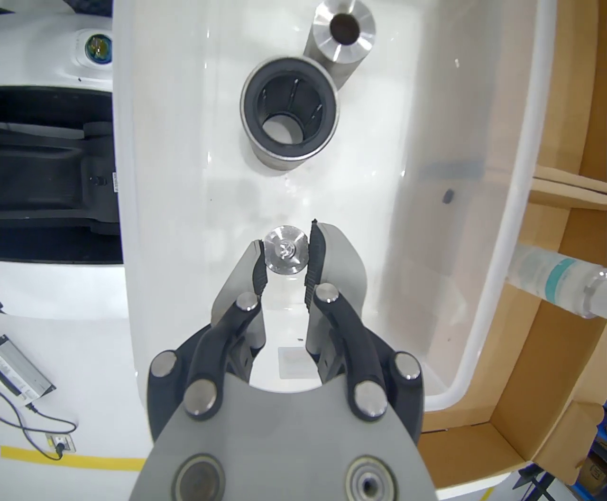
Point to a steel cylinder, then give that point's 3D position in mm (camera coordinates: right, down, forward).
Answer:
(332, 56), at (21, -107, 126)

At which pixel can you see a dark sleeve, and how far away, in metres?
(289, 102), 0.147 metres

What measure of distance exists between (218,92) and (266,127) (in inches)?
1.70

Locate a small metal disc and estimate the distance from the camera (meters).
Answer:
[284,259], 0.129 meters

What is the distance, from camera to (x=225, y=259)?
202mm

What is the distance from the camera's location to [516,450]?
254 mm

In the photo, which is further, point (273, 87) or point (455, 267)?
point (455, 267)

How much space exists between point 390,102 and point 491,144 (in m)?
0.093

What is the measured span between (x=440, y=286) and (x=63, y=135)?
736 millimetres

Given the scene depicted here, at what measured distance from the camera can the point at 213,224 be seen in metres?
0.192

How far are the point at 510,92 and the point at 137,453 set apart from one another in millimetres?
1577

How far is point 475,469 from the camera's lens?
0.772 feet

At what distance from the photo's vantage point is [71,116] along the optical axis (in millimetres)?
425

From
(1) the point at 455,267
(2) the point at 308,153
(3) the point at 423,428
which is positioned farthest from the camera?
(3) the point at 423,428

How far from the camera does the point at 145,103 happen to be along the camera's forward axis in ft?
0.329

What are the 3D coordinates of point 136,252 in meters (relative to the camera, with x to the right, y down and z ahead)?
(-0.071, 0.005, 0.100)

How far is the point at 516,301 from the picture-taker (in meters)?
0.243

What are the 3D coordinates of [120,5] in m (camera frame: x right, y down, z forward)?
(-0.066, -0.090, 0.076)

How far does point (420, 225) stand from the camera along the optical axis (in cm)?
17.9

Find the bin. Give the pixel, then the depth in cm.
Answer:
[516, 199], 10.9 cm

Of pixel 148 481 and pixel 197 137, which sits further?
pixel 197 137
